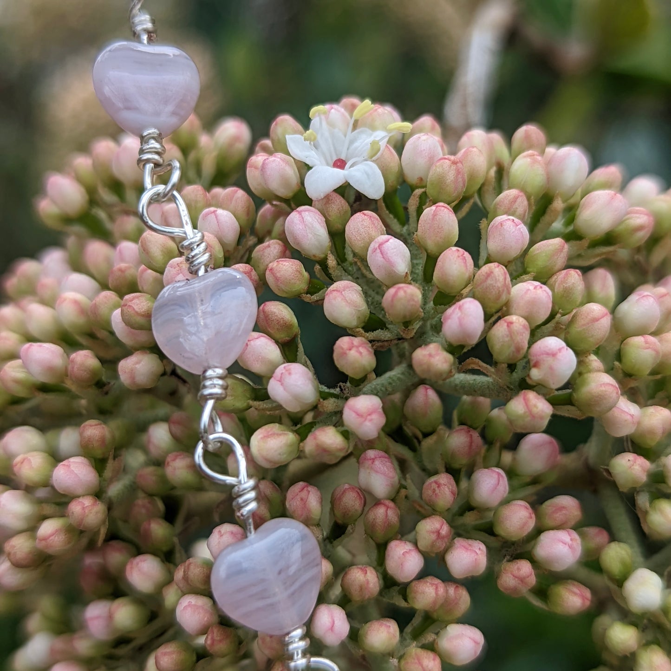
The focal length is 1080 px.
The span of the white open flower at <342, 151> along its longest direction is 0.012 m.
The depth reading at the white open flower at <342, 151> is 0.106 m.
